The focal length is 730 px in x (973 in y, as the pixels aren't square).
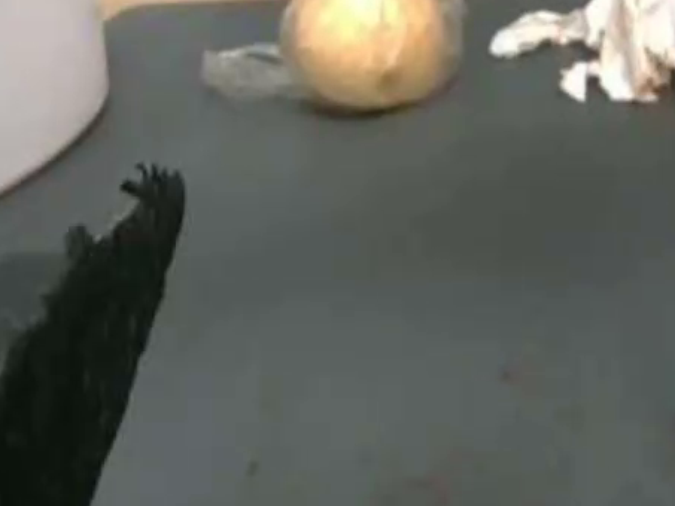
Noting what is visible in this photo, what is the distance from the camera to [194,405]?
0.798 ft

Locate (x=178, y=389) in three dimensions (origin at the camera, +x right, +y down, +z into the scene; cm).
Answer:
(-5.2, 3.3, 25.0)

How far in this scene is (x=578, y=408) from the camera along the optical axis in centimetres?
20.2

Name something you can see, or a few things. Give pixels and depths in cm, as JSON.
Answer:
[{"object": "crumpled white tissue wad", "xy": [674, 23], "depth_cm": 30.2}]

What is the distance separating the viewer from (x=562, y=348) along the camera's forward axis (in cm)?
21.9

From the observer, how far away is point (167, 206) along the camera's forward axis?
0.121 meters

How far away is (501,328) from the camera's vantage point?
23.2 cm

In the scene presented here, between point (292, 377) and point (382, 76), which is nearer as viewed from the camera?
point (292, 377)

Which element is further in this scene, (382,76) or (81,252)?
(382,76)

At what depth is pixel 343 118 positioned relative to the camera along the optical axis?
36.4cm

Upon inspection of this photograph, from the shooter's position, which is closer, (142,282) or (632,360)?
(142,282)

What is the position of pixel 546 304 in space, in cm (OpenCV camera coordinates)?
(6.9, 1.2, 23.4)

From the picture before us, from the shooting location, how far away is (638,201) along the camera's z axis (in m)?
0.261

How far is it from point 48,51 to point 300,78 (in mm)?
124

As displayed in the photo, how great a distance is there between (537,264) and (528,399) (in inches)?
2.07

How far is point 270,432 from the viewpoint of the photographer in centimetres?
22.6

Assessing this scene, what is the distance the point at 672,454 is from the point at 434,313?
8.6 cm

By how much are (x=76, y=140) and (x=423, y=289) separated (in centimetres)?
24.1
